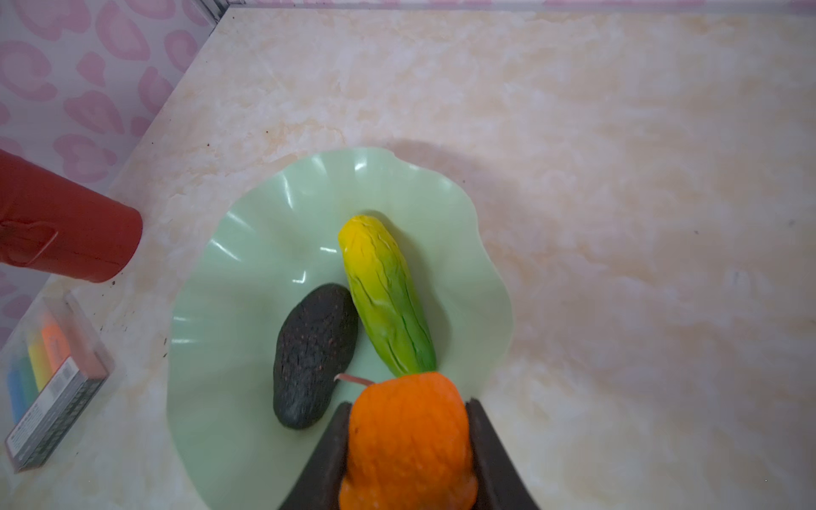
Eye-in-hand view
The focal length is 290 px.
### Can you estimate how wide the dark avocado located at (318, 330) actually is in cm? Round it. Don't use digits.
five centimetres

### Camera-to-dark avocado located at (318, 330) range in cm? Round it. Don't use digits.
nineteen centimetres

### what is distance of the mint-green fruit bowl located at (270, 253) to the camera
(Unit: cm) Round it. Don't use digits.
twenty-four centimetres

